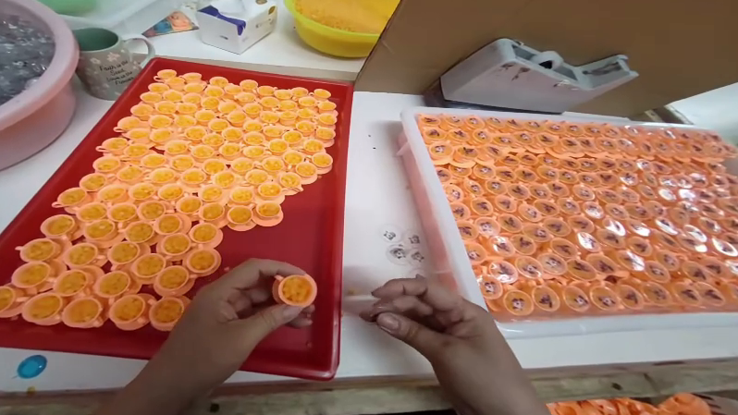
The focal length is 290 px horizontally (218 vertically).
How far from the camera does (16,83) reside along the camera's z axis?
0.233 metres

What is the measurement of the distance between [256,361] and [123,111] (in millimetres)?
438

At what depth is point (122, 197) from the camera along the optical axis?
29.6 centimetres

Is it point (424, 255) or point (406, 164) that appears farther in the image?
point (406, 164)

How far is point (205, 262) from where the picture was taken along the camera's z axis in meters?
0.316

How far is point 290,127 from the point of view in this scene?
1.344 ft

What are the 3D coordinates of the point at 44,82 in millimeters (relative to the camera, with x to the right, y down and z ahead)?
(-330, -165, 210)

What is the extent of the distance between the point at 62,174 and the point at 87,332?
22.8 centimetres

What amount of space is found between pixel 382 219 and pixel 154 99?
16.30 inches

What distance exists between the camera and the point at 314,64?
0.536 metres

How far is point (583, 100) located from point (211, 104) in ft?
1.904

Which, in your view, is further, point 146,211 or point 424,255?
point 424,255

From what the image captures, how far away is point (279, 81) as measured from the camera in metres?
0.445

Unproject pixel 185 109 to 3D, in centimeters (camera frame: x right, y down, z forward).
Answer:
(-27.0, -19.1, 36.6)

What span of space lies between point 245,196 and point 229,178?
4.0 cm

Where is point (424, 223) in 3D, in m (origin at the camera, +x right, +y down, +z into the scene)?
(0.070, 0.026, 0.429)

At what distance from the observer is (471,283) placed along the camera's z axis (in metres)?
0.350

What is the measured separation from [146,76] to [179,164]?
8.69 inches

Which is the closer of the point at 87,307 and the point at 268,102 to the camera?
the point at 87,307

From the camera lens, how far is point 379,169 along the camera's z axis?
46.2 centimetres

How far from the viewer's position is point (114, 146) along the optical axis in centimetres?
31.1
